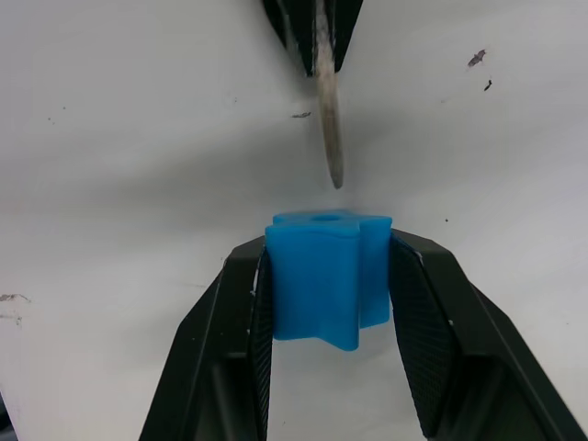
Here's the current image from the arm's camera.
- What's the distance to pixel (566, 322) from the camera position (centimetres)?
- Approx. 12.5 cm.
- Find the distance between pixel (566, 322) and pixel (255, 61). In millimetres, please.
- Approx. 136 mm.
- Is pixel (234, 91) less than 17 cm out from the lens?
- Yep.
